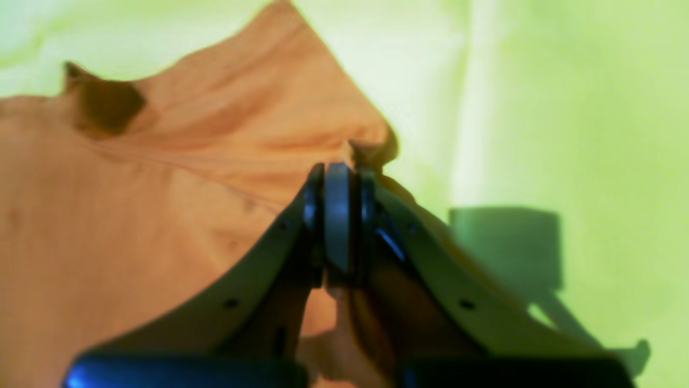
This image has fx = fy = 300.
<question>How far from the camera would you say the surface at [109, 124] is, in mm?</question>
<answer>148mm or so.</answer>
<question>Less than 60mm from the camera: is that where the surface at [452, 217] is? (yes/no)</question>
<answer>no</answer>
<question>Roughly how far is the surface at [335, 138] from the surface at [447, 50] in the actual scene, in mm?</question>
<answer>About 68mm apart.</answer>
